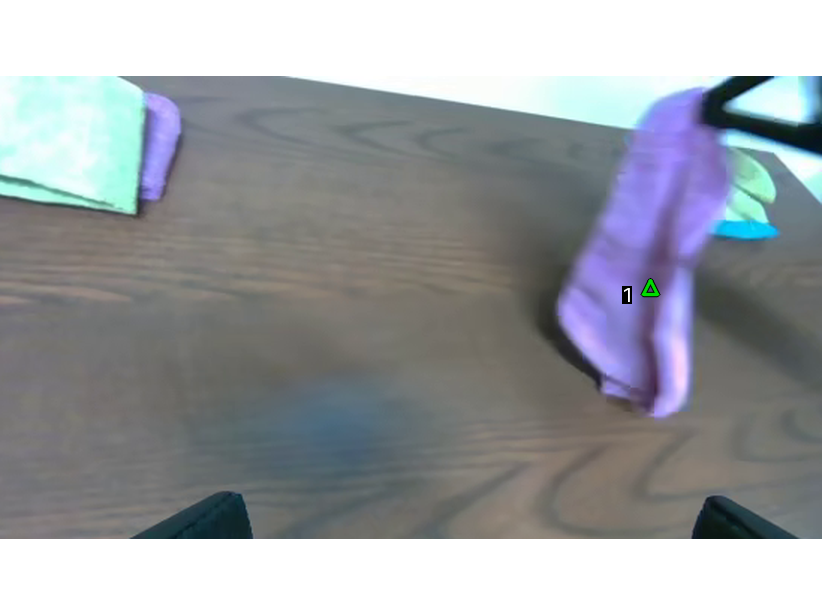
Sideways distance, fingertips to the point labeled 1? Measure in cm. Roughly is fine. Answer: 14 right
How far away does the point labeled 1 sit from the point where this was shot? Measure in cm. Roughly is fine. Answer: 36
